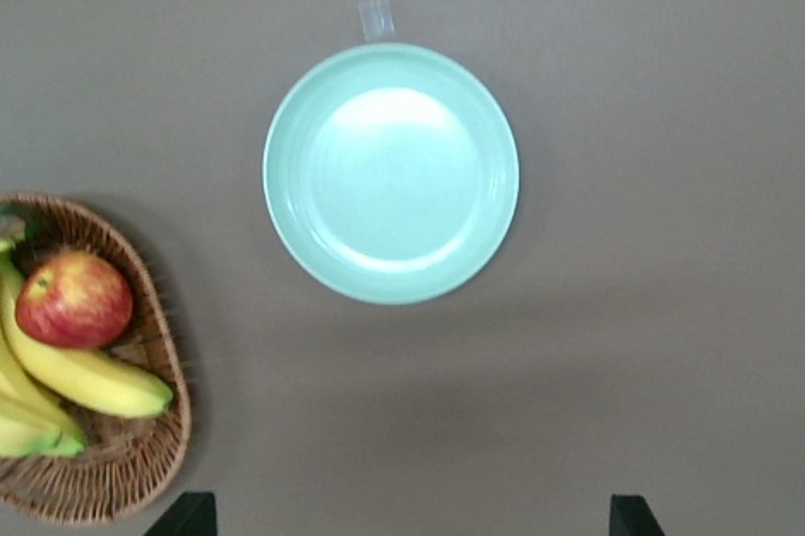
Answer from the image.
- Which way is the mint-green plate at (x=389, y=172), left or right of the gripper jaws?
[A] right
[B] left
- B
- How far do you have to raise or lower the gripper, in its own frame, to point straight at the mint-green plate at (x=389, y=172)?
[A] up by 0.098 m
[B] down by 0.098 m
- A
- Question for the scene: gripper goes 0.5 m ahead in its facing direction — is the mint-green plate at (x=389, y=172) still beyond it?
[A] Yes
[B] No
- B
